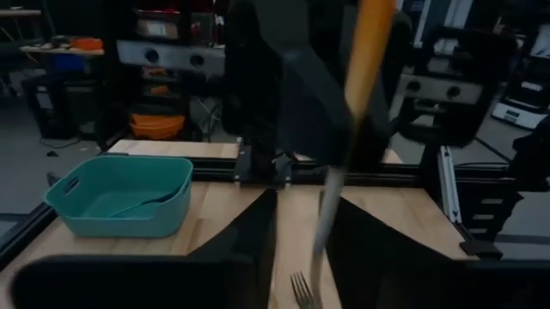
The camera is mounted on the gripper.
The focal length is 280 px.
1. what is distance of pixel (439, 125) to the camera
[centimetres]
16.0 centimetres
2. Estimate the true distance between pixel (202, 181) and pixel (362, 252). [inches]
22.2 inches
